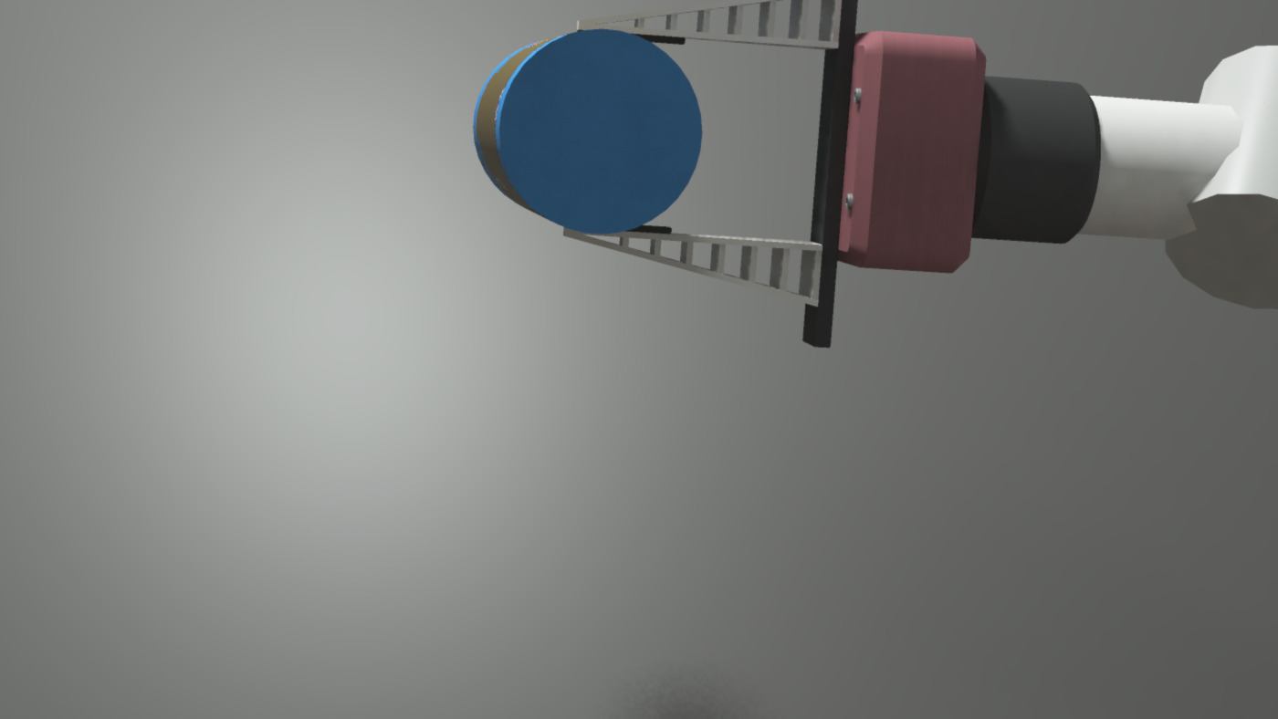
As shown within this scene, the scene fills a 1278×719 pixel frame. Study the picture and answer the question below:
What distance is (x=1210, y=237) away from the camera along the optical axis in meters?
0.77

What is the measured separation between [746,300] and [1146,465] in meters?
0.18

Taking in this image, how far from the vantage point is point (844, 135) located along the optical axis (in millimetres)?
757

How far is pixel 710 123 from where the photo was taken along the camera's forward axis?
106.6cm

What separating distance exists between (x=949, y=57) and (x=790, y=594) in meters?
0.28

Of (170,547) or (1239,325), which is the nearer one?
(170,547)

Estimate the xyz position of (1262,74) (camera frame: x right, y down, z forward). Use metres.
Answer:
(0.209, -0.096, 0.779)

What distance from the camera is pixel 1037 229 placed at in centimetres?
76.3

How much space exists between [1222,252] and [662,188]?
214 mm

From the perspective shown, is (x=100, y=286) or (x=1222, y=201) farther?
(x=100, y=286)

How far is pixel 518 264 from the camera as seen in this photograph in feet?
3.35

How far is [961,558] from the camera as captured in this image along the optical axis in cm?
94.8

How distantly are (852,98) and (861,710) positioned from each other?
273 mm

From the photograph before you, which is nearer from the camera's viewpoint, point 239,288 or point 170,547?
point 170,547

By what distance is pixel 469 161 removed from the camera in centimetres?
105.0

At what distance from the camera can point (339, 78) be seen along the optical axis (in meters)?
1.07

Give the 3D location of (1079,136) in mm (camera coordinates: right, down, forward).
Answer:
(143, -72, 751)

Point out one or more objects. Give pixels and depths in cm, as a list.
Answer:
- bottle (590,130): 67.3 cm
